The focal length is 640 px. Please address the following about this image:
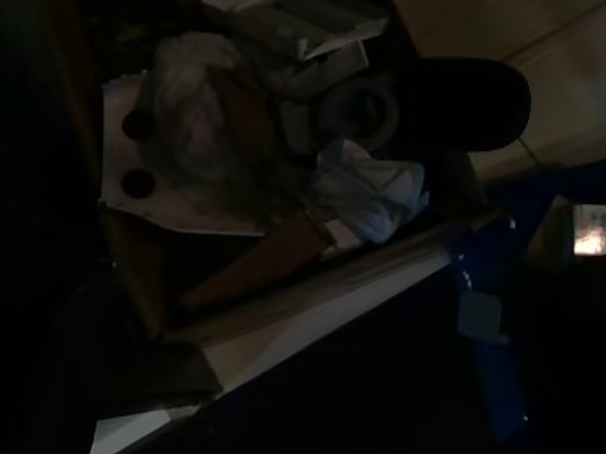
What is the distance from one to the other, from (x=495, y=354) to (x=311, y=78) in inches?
13.44

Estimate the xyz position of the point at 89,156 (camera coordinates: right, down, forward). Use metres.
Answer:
(-0.189, -0.061, 0.553)

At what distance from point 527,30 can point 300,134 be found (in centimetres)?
38.1

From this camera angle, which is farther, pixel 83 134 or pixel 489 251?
pixel 489 251

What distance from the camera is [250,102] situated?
546 mm

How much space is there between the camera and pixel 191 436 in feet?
2.24

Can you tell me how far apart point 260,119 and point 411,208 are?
0.15 metres

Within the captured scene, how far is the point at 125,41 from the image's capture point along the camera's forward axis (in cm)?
65.9

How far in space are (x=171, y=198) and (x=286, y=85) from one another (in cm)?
14.2

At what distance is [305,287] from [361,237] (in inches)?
2.55

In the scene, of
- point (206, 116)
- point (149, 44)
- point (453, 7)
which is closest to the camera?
point (206, 116)

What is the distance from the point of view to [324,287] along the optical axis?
586 mm

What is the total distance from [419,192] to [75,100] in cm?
31.7

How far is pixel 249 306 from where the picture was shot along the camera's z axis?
0.52 meters

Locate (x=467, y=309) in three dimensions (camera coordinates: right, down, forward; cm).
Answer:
(16.5, 8.4, 65.2)

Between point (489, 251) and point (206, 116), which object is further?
point (489, 251)

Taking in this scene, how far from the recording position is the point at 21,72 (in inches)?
30.74

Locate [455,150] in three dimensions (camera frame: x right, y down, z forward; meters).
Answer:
(0.124, -0.062, 0.529)

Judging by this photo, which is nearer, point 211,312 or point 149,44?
point 211,312

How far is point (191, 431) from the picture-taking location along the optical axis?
0.69 metres

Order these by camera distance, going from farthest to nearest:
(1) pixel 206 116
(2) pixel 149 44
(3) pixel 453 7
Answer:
(3) pixel 453 7 → (2) pixel 149 44 → (1) pixel 206 116

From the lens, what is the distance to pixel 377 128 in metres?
0.53

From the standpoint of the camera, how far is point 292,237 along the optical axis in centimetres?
53.6
